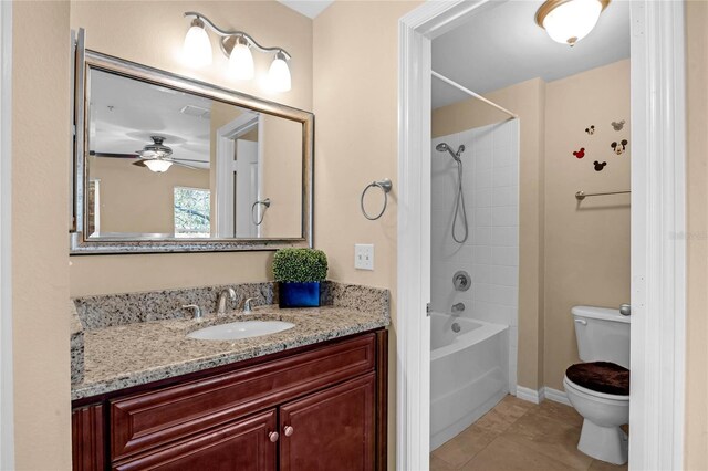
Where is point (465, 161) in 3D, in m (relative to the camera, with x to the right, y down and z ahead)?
(0.95, -0.63, 3.13)

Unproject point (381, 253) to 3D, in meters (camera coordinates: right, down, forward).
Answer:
(0.12, 0.08, 1.58)

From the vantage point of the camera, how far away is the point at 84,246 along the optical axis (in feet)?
4.31

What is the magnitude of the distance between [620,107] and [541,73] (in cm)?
56

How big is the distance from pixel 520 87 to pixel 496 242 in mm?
1201

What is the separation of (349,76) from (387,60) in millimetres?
247

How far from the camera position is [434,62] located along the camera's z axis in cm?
248

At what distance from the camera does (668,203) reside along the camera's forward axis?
0.91m

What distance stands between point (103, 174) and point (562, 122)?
2865 mm

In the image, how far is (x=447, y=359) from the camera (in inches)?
86.4

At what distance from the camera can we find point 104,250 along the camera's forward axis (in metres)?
1.35

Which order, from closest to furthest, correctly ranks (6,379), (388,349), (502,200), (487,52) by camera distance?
(6,379), (388,349), (487,52), (502,200)

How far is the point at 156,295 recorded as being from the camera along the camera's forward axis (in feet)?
4.73

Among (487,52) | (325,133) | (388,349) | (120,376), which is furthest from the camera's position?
(487,52)

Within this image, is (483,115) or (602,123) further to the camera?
(483,115)

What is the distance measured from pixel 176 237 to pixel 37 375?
38.5 inches

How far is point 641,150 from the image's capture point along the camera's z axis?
97 cm

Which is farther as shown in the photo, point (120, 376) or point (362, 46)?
point (362, 46)

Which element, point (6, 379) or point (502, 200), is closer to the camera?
point (6, 379)

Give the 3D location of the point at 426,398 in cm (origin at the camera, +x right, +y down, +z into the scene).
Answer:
(30, 68, 152)

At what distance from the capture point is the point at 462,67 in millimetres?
2561

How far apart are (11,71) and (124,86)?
0.96m

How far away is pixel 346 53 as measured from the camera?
1756mm
